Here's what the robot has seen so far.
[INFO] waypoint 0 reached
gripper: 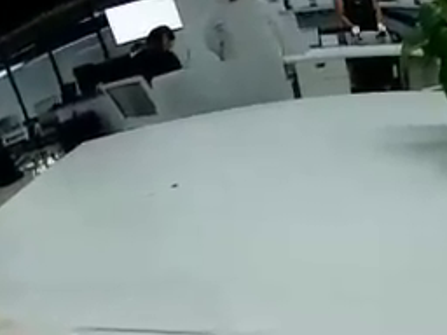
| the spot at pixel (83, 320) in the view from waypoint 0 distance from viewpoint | 33.2 centimetres |
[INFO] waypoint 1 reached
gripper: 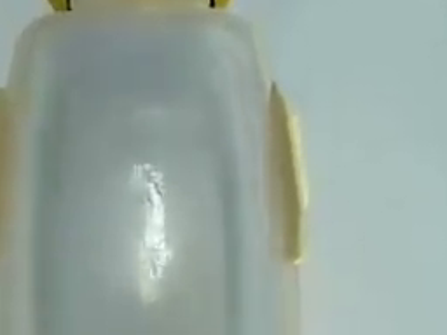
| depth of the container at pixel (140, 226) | 16.9 centimetres |
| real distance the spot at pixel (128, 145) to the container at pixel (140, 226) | 4.5 centimetres |
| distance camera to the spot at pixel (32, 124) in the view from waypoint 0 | 444.0 centimetres |
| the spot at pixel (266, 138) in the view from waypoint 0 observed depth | 79.8 centimetres |
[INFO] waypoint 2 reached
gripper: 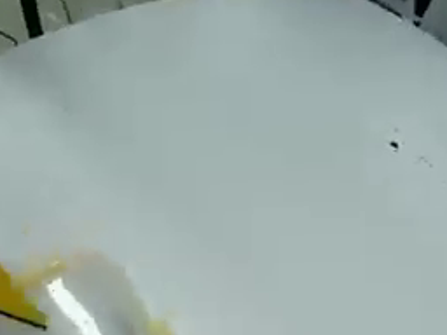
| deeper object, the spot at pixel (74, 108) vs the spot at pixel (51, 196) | The spot at pixel (74, 108) |
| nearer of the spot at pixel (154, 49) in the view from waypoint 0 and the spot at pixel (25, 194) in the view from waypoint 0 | The spot at pixel (25, 194) in the view from waypoint 0 |
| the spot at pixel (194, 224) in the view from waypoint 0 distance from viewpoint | 48.7 centimetres |
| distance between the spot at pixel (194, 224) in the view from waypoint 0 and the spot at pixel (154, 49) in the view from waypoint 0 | 213.2 centimetres |
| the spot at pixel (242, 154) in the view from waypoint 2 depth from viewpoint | 34.5 centimetres |
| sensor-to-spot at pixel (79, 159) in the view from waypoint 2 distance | 32.0 centimetres |
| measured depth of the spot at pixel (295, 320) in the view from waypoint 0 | 28.7 centimetres |
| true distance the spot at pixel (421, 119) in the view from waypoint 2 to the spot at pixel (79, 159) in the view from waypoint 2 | 43.6 centimetres |
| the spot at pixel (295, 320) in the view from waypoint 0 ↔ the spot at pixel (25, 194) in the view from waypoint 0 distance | 80.8 centimetres |
